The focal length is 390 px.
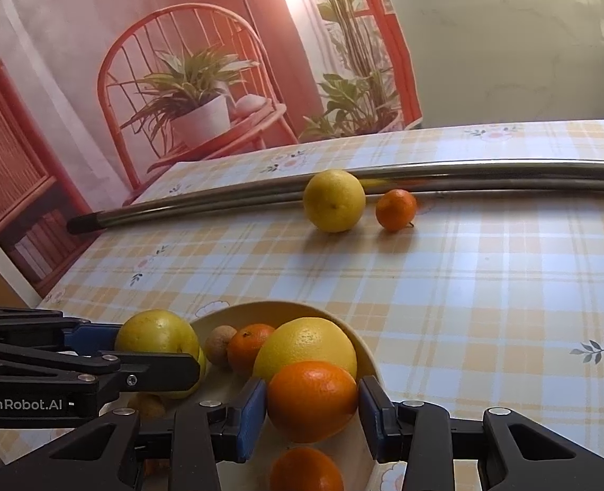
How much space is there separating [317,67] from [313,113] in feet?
0.427

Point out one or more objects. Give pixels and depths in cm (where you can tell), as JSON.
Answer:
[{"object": "large yellow fruit", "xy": [304, 347], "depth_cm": 19.5}, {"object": "tangerine", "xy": [396, 209], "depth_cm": 31.7}, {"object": "lemon", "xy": [334, 201], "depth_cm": 32.8}, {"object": "metal pole", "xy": [515, 177], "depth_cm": 30.6}, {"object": "small brown fruit", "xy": [219, 344], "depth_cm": 25.8}, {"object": "small orange fruit", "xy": [250, 345]}]

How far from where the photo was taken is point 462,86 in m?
1.240

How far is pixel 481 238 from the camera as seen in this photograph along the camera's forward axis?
0.943ft

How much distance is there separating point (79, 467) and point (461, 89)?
1465 millimetres

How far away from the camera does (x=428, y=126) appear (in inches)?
54.19

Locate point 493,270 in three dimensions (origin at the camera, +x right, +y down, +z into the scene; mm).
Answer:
(135, 15, 258)

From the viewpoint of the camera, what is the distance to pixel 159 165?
0.837m

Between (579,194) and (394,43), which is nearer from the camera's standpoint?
(579,194)

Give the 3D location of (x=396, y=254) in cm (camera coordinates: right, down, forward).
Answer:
(7.5, 0.6, 30.8)

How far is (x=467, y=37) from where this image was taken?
1130 millimetres

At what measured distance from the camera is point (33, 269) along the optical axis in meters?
0.708

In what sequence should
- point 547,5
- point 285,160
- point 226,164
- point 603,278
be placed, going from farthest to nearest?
point 547,5
point 226,164
point 285,160
point 603,278

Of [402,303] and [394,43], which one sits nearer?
[402,303]

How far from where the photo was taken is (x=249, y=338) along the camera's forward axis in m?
0.242

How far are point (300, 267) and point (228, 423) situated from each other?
0.818ft

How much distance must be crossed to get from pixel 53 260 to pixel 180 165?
34.7 cm

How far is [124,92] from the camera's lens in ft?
2.418
